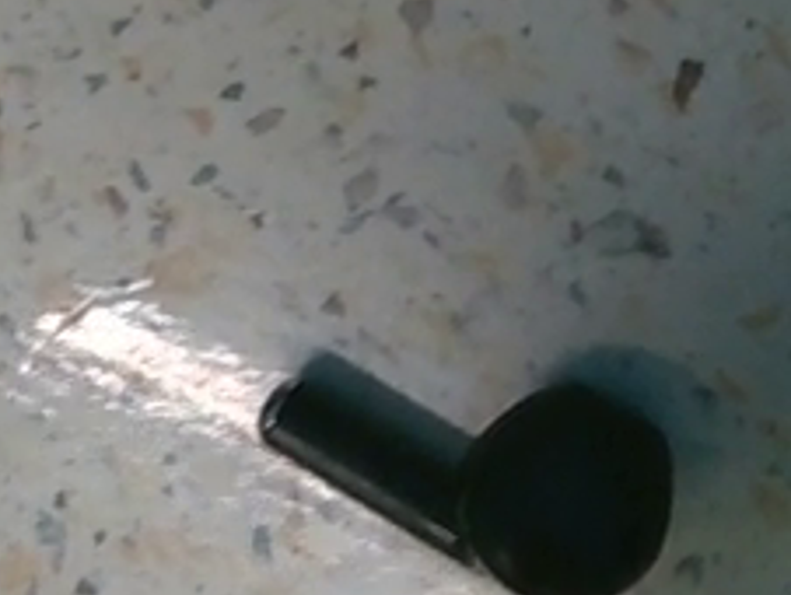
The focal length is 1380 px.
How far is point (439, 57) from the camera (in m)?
0.101
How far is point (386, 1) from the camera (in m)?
0.100
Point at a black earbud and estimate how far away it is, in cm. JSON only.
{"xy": [551, 502], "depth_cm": 10.1}
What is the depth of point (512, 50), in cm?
9.9
